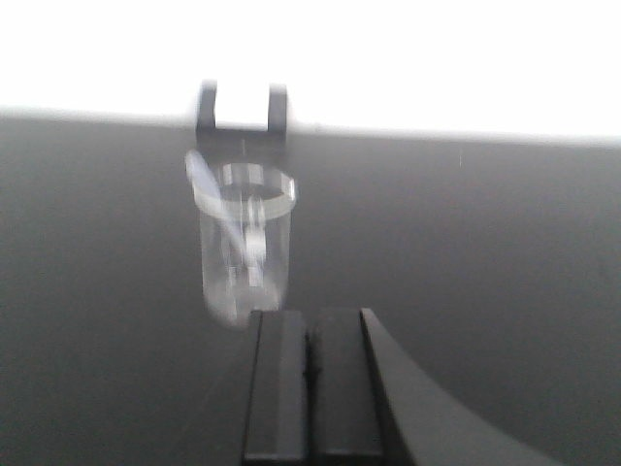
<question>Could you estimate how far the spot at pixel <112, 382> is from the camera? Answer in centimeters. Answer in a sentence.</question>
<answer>The spot at pixel <112, 382> lies at roughly 31.5 centimeters from the camera.</answer>
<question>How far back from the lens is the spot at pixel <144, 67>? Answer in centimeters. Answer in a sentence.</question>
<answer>From the lens, the spot at pixel <144, 67> is about 82.0 centimeters away.</answer>
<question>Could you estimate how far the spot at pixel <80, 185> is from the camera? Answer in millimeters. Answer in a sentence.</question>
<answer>The estimated depth of the spot at pixel <80, 185> from the camera is 596 millimeters.</answer>
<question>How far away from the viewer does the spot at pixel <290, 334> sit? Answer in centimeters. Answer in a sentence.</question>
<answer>Measured from the camera, the spot at pixel <290, 334> is 10.3 centimeters away.</answer>
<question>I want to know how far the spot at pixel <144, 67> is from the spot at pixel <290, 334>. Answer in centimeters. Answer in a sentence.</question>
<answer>In the real scene, the spot at pixel <144, 67> and the spot at pixel <290, 334> are separated by 82.0 centimeters, point to point.</answer>
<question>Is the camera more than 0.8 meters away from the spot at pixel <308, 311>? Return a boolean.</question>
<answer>False</answer>
